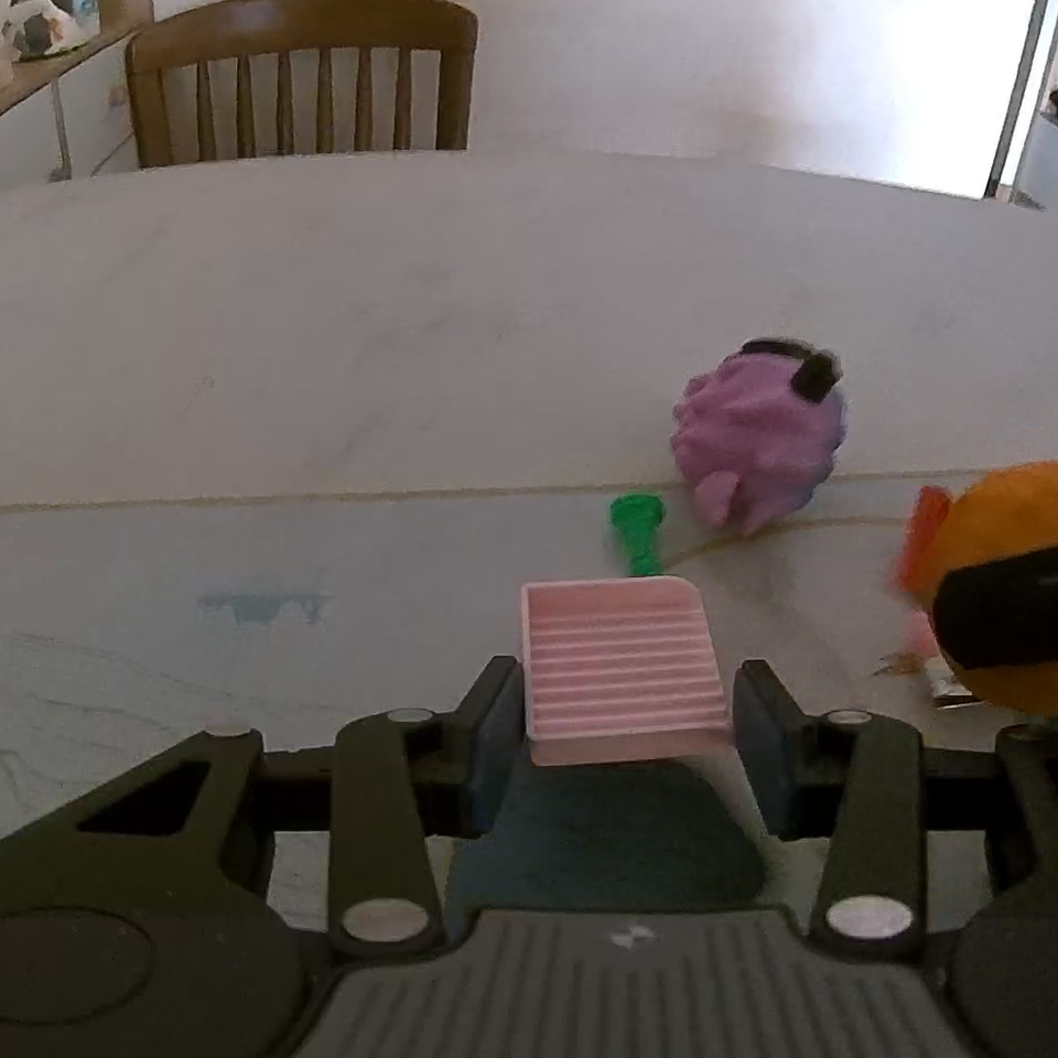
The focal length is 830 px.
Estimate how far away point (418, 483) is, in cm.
24.6
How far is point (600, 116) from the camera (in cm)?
105.4
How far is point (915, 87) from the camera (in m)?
1.087
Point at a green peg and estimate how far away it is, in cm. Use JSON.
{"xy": [635, 531], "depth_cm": 23.0}
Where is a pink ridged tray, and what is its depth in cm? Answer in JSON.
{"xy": [622, 667], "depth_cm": 16.1}
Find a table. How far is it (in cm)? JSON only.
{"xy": [197, 364], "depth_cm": 28.1}
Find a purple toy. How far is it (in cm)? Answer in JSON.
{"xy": [765, 435], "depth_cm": 21.8}
